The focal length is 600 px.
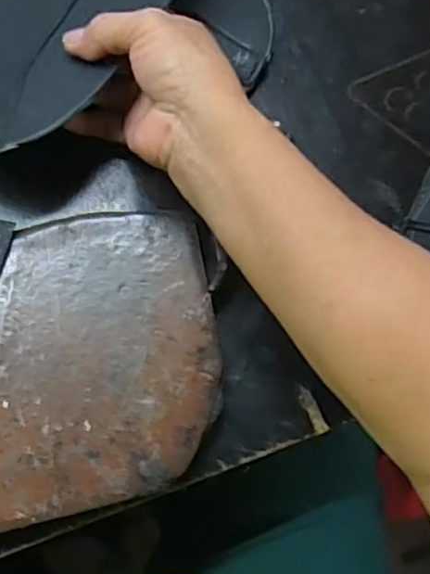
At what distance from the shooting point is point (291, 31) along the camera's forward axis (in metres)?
0.448

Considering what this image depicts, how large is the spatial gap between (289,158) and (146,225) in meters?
0.103

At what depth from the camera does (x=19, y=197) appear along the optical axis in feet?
1.332

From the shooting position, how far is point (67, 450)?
0.332 meters

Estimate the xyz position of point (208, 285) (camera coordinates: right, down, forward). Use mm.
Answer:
(-5, 0, 371)

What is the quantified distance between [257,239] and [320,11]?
22.0 cm

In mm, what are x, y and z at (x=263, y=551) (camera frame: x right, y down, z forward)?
(35, 199, 442)

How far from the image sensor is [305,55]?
0.445 meters

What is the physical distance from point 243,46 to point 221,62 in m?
0.109

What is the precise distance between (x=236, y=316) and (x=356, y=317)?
0.106 meters

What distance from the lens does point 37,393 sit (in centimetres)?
34.0

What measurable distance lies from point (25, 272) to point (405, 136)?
0.266m

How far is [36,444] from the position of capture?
0.331 meters

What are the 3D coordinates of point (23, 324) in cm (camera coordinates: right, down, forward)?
(-11.7, 2.3, 35.1)

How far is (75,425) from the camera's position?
33.7 centimetres

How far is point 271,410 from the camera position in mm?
375

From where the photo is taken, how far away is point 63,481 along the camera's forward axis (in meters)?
0.327
